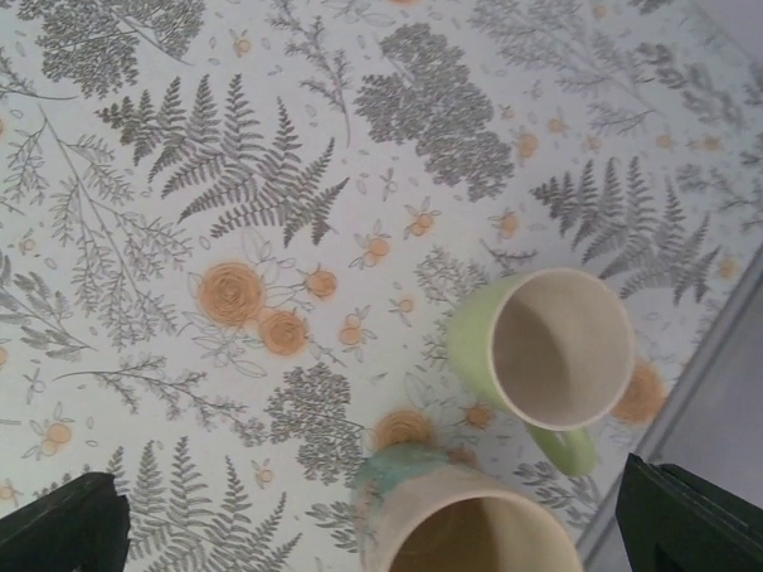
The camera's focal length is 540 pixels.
To reach the pale yellow-green cup @ (539, 334), the hand has to go right.
For a straight-on approach to the beige patterned mug @ (462, 544), shift the end effector five centimetres right and twenty centimetres down.
Depth-wise, along the approach, the pale yellow-green cup @ (539, 334) lies in front of the fingers by twenty-four centimetres.
The remaining forward travel before the fingers are even with the beige patterned mug @ (462, 544) is sixteen centimetres.
